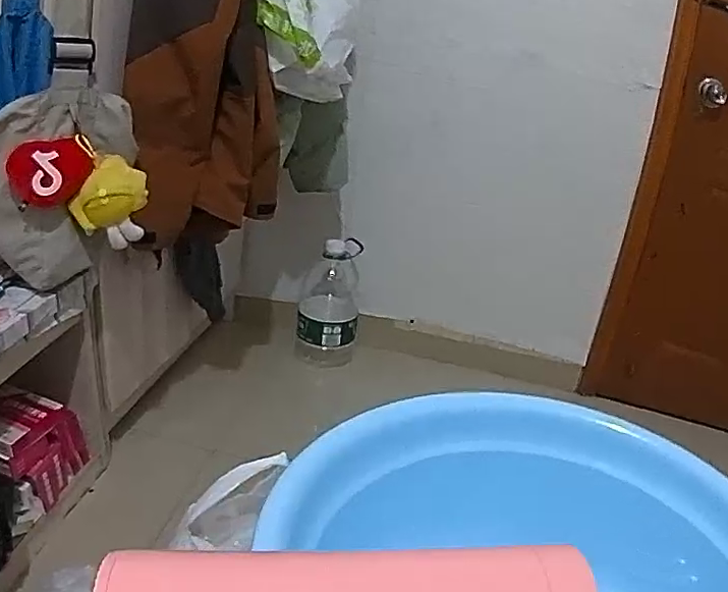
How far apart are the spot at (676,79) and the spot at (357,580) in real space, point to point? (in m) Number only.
1.581
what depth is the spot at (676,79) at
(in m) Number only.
1.341
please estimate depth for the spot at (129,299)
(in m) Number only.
1.144
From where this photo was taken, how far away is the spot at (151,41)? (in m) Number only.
0.876
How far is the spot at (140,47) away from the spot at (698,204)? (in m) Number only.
1.308
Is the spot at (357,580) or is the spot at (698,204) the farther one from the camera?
spot at (698,204)
